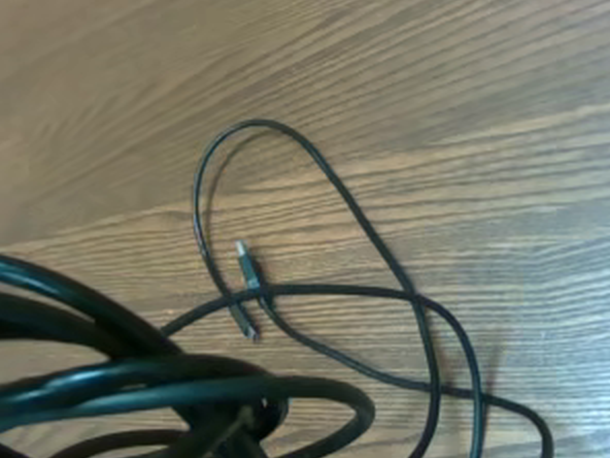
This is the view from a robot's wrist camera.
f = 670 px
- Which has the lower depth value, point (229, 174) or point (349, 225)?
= point (349, 225)
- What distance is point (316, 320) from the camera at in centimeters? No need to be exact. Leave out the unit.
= 40
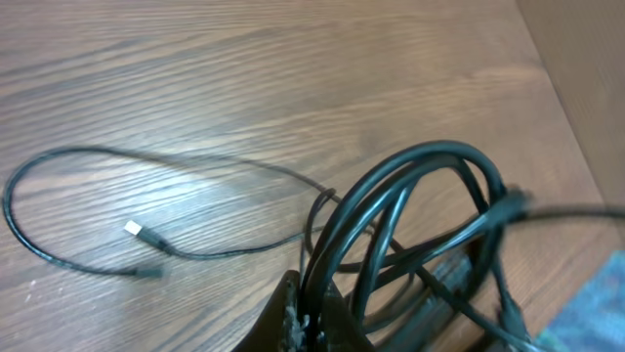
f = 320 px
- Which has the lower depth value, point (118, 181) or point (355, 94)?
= point (118, 181)
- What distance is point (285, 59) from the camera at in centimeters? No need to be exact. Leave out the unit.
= 40
